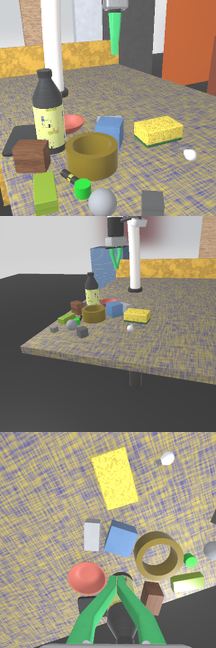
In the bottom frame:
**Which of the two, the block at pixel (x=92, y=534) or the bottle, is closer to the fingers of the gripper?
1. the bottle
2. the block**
1.

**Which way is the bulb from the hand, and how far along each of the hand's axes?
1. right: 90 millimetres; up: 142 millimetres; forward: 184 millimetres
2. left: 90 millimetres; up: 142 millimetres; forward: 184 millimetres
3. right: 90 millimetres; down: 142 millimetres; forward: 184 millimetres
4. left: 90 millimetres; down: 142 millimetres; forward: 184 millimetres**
1.

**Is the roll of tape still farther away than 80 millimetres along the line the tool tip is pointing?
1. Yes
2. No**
1.

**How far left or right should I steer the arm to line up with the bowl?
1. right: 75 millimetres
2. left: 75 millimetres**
2.

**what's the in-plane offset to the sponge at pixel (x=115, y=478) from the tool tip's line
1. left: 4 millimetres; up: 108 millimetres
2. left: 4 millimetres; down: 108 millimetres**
1.

